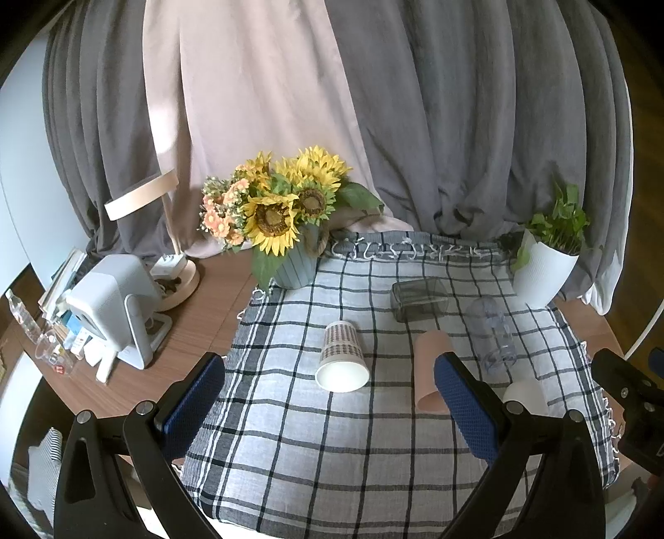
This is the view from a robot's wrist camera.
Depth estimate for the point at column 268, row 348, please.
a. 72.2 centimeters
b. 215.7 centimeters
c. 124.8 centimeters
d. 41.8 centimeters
d
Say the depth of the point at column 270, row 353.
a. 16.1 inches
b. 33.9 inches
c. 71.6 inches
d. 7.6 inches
a
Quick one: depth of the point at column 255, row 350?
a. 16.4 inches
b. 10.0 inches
a
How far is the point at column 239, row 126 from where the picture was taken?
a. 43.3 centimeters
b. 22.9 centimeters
a
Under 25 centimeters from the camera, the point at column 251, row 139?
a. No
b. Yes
a
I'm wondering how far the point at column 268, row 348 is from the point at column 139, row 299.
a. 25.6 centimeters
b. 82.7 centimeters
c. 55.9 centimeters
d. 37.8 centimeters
a
